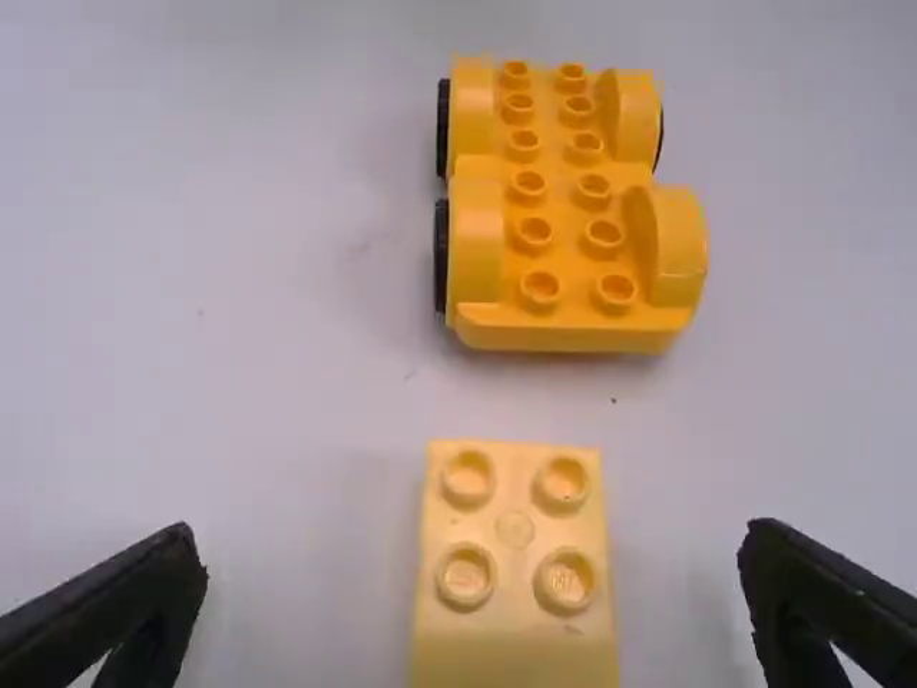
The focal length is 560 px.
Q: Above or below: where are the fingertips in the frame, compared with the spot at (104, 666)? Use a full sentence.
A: In the frame, the fingertips are above the spot at (104, 666).
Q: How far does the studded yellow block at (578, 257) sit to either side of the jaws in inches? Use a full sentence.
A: For the fingers to line up with the studded yellow block at (578, 257), the hand should shift 0.9 inches to the right.
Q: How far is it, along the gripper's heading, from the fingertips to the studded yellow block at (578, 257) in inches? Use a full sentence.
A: Moving straight along its axis, the tool tip reaches the level of the studded yellow block at (578, 257) after 2.1 inches.
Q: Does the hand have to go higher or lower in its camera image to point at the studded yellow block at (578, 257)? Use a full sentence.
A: In the camera picture, the jaws need to travel toward the studded yellow block at (578, 257) by going up.
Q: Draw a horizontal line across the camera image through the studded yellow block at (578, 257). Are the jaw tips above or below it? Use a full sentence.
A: In the camera image, the jaw tips are below the studded yellow block at (578, 257).
